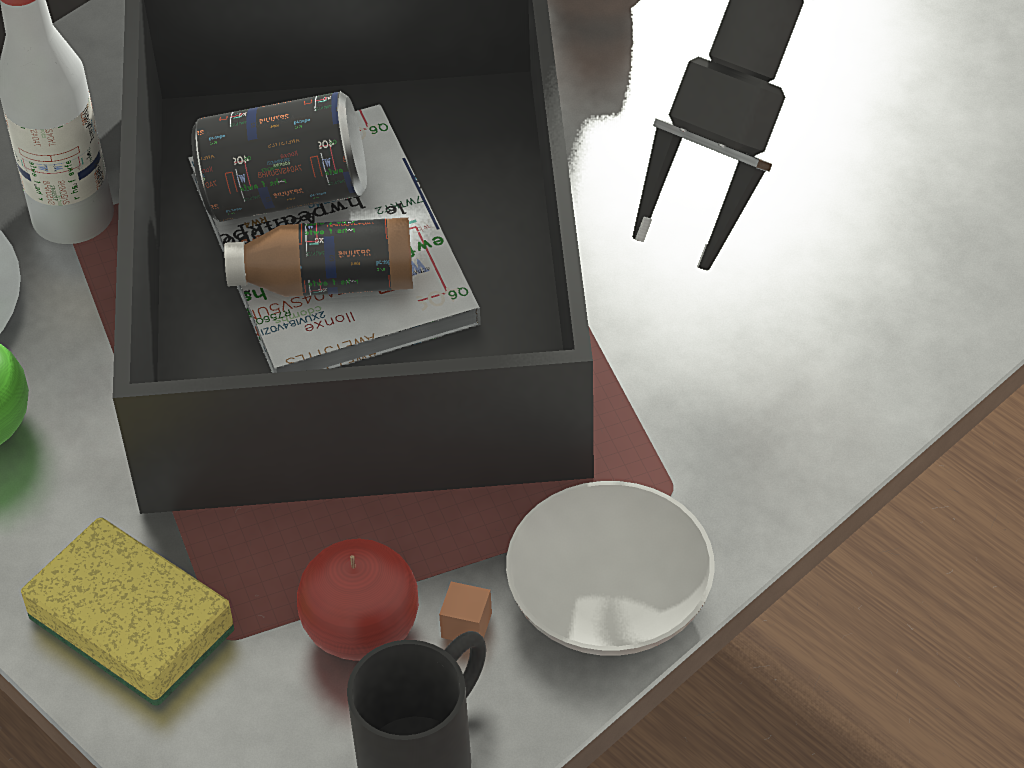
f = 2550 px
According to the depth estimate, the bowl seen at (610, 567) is 5.4 feet from the camera.
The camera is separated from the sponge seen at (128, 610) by 5.2 feet.
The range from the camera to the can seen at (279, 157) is 5.8 feet.
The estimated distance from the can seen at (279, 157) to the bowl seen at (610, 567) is 1.2 feet.
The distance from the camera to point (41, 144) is 5.8 feet.
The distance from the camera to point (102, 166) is 5.9 feet.
